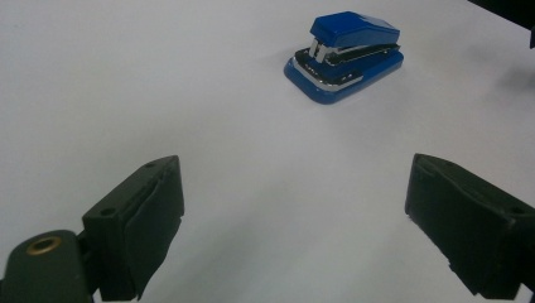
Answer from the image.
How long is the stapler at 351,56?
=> 0.103m
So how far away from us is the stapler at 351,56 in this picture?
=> 0.239m
